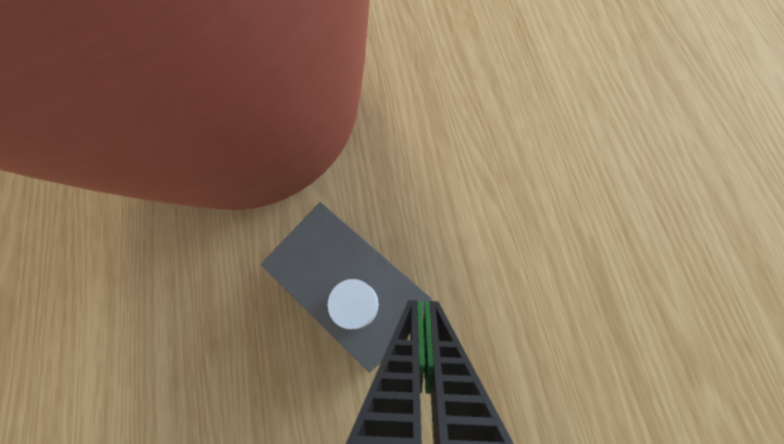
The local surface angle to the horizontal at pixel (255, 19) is 84 degrees.
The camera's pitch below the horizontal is 73 degrees.
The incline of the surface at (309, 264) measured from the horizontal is 0 degrees.
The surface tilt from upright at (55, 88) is 5 degrees.
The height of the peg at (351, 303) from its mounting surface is 1.0 cm.
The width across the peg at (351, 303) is 2.4 cm.
